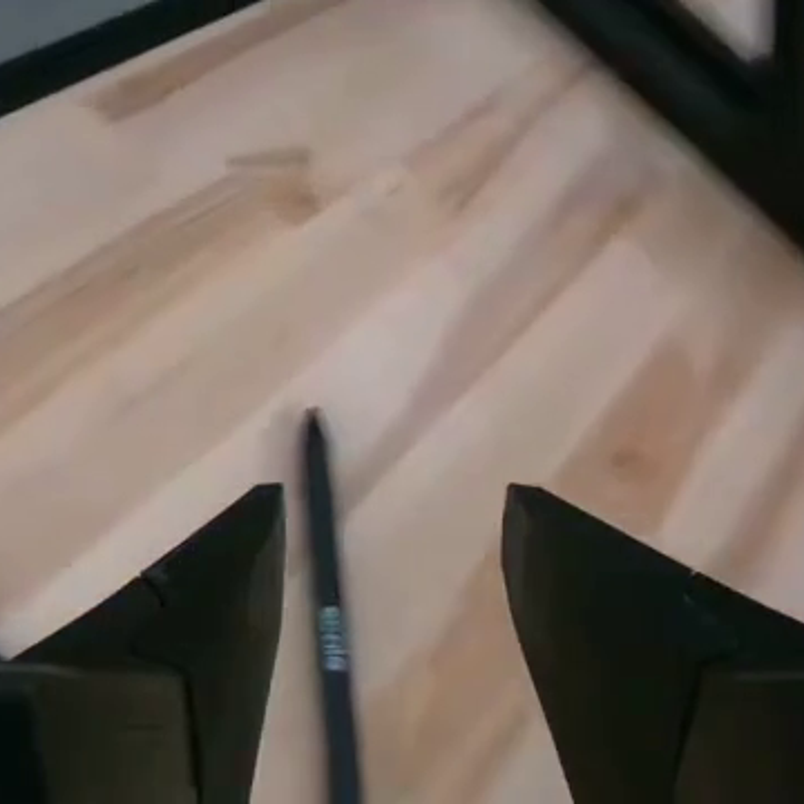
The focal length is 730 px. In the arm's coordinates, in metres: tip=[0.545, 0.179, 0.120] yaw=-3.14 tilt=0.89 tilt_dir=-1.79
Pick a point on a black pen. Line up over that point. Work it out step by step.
Black pen: at (333, 651)
Going straight down, the gripper lands at: (263, 651)
Offset right in the picture ≈ 0.020 m
Offset up in the picture ≈ 0.000 m
Picture right, in the arm's axes = (cos(yaw), sin(yaw)) = (cos(-3.14), sin(-3.14)) = (-1.000, -0.002)
Picture up, in the arm's axes = (-sin(yaw), cos(yaw)) = (0.002, -1.000)
Move = offset right × picture right + offset up × picture up = 0.020 × (-1.000, -0.002) + 0.000 × (0.002, -1.000) = (-0.020, 0.000) m
Goal = tip + move = (0.545, 0.179) + (-0.020, 0.000) = (0.525, 0.179) m
Distance to move = √((-0.020)² + 0.000²) = 0.02000 m
Lined up to begin with (within 0.02 m)? 0.02000 ≥ 0.02, so no
